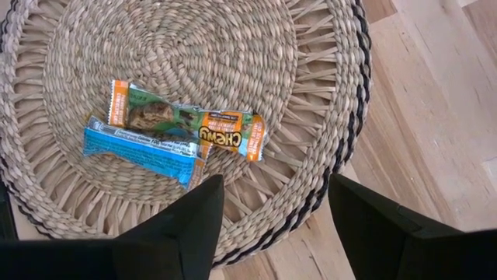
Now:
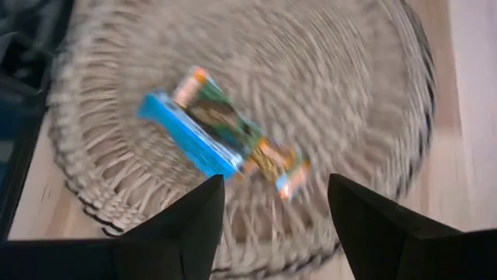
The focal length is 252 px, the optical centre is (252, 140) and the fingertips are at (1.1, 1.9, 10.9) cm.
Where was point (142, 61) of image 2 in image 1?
[67, 101]
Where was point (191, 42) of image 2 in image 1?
[101, 60]
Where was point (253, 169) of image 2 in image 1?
[210, 148]
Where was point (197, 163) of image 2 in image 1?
[157, 170]
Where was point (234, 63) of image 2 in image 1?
[150, 58]
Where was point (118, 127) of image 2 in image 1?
[78, 174]
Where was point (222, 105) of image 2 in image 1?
[153, 104]
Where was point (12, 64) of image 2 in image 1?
out of view
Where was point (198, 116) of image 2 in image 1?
[137, 126]
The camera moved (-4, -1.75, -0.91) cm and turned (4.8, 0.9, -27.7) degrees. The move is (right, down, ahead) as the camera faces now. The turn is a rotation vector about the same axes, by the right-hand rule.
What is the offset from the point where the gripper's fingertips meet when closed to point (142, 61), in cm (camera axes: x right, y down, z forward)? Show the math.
Match in image 1: (67, 101)
Lens distortion: small
Corrected for the turn = (67, 101) rotated by (-4.8, -0.9, 27.7) degrees = (99, 40)
Disparity in x = 99 − 142 = -43 px
Pixels from centre = 99 − 252 = -153 px
Depth = (focal length × move right − pixels from centre × move ahead) / disparity = (252 × (-4) − (-153) × (-0.91)) / (-43) = (-1008 − 139.23) / (-43) = -1147.23 / (-43) = 26.7 cm
Right of the camera = (x − centre x) × depth / focal length = (142 − 252) × 26.7 / 252 = -11.7 cm
Down from the camera = (y − centre y) × depth / focal length = (61 − 140) × 26.7 / 252 = -8.4 cm
Offset = (right, down, depth) − fingertips = (-11.7, -8.4, 26.7) − (1.1, 1.9, 10.9) = (-12.8, -10.3, 15.8) cm
Would closing now pinch that exact spot? no
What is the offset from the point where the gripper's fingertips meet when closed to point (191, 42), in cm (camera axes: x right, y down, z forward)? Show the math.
Match in image 1: (101, 60)
Lens distortion: small
Corrected for the turn = (101, 60) rotated by (-4.8, -0.9, 27.7) degrees = (149, 22)
Disparity in x = 149 − 191 = -42 px
Pixels from centre = 149 − 252 = -103 px
Depth = (focal length × move right − pixels from centre × move ahead) / disparity = (252 × (-4) − (-103) × (-0.91)) / (-42) = (-1008 − 93.73) / (-42) = -1101.73 / (-42) = 26.2 cm
Right of the camera = (x − centre x) × depth / focal length = (191 − 252) × 26.2 / 252 = -6.3 cm
Down from the camera = (y − centre y) × depth / focal length = (42 − 140) × 26.2 / 252 = -10.2 cm
Offset = (right, down, depth) − fingertips = (-6.3, -10.2, 26.2) − (1.1, 1.9, 10.9) = (-7.4, -12.1, 15.3) cm
Would closing now pinch that exact spot? no
